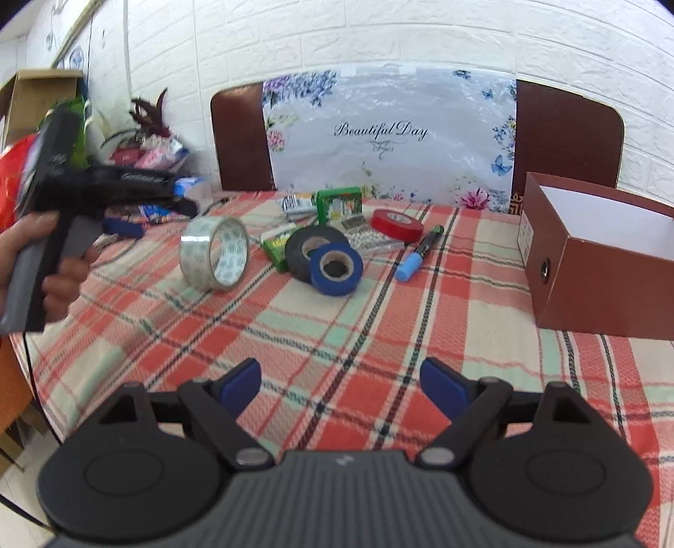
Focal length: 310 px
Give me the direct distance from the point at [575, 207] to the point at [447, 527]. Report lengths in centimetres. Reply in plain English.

I'd say 43.7 cm.

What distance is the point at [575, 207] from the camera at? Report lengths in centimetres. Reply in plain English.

Approximately 32.5 cm.

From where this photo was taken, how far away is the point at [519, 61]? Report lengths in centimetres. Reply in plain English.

It's 34.3 cm away.

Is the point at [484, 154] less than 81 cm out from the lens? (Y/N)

Y

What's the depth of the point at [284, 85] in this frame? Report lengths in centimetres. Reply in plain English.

49.5 cm or so.

